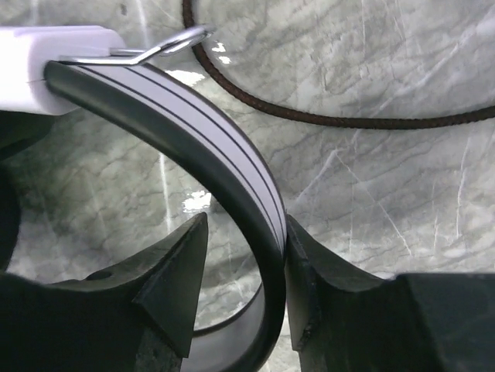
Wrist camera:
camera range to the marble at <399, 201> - 0.145 m
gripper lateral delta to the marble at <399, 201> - right: 0.075 m
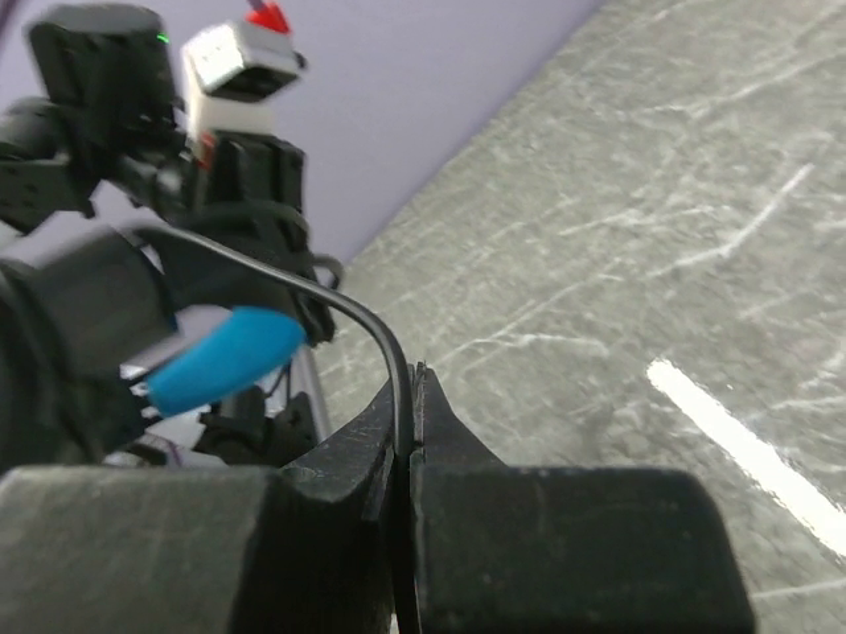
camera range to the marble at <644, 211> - 0.513 m
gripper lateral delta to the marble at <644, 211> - right: 0.212 m
